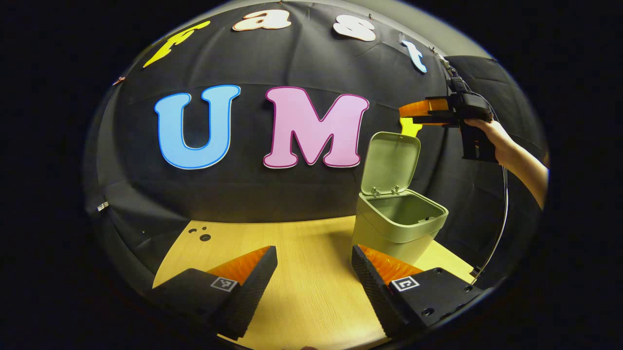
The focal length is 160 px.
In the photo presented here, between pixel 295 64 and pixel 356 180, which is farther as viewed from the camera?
pixel 356 180

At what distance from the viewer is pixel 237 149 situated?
0.430m

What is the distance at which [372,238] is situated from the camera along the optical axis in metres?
0.319

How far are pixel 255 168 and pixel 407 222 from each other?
1.795ft

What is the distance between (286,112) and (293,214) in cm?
45.0

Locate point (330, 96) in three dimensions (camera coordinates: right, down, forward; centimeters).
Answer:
(6.1, -29.1, 42.4)

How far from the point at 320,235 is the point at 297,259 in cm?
16.1

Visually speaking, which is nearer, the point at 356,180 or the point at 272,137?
the point at 272,137

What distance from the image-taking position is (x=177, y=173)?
1.302 ft

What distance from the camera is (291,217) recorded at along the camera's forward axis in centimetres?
64.0

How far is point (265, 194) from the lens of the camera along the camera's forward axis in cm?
55.0

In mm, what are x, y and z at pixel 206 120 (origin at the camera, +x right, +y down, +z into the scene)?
(-307, -193, 352)

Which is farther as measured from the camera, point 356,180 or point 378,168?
point 356,180

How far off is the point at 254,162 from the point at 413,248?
521 mm

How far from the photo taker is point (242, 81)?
341 millimetres

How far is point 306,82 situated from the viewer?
39.1 cm

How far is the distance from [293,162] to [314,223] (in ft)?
1.133

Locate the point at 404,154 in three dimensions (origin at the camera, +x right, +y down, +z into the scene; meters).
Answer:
(0.278, -0.079, 0.401)

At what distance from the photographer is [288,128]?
0.437 metres

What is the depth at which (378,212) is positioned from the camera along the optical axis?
304 mm

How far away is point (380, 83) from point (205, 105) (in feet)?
2.006
